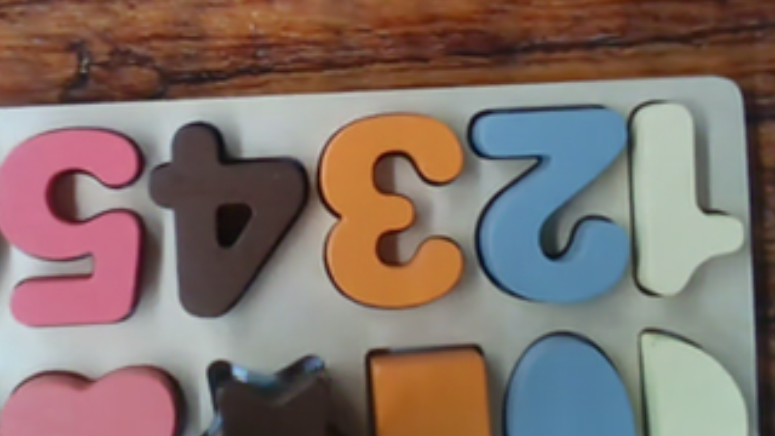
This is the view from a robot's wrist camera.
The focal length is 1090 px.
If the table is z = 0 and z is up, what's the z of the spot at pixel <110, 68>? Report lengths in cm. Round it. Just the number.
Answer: 0
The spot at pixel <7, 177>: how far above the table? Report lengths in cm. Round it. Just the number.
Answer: 2
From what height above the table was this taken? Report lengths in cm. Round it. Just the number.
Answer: 27
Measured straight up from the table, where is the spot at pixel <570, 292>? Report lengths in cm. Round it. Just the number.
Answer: 2
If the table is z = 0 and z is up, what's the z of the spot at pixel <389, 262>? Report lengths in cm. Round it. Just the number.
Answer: 2
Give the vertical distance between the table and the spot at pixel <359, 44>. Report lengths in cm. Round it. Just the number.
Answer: 0
